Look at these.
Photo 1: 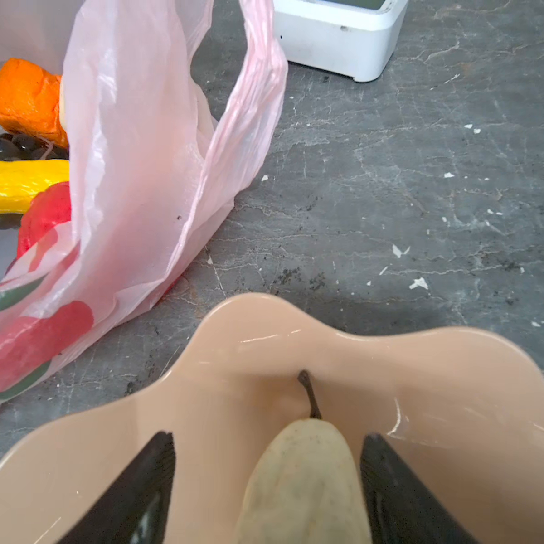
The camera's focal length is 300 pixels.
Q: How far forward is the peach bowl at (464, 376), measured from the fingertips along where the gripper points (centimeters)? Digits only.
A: 2.4
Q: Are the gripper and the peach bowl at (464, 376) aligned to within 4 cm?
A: No
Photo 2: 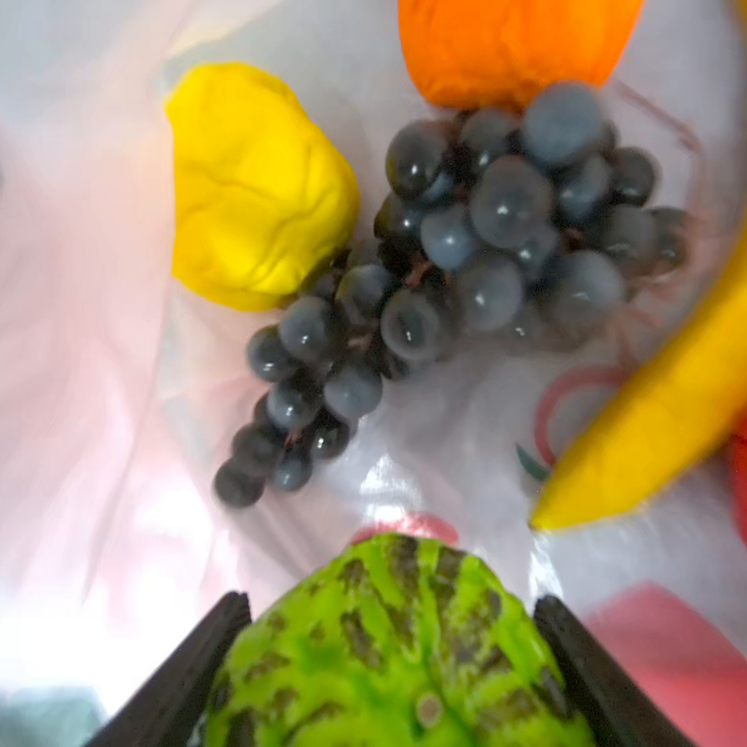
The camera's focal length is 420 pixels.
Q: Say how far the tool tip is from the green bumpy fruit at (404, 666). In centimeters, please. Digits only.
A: 3.0
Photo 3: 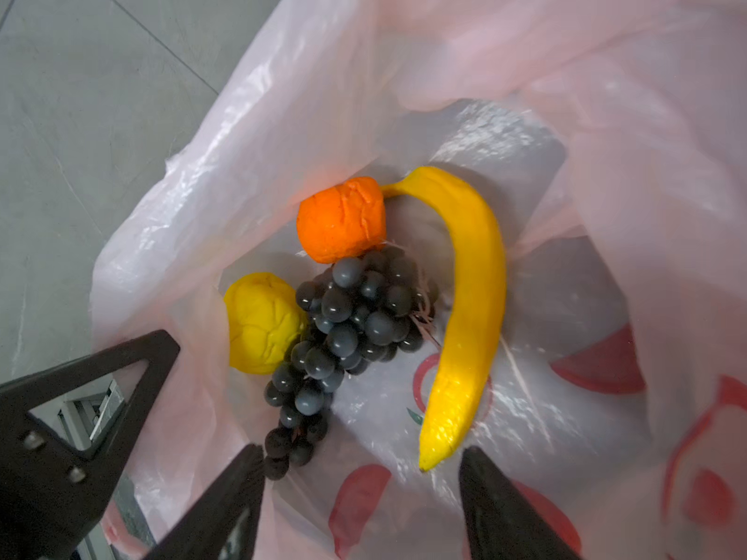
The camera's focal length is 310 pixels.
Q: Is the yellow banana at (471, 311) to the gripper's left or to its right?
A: right
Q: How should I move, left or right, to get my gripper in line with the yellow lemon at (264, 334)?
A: left
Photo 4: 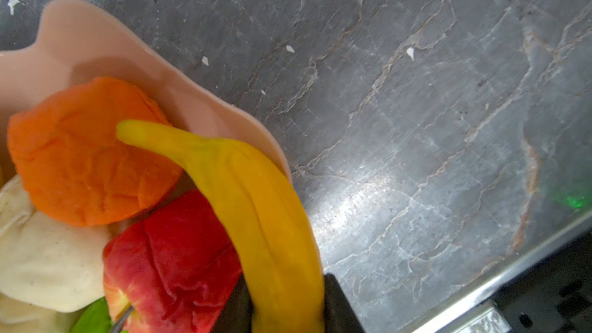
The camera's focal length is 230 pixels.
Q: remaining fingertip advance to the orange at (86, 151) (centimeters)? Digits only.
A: 2.4
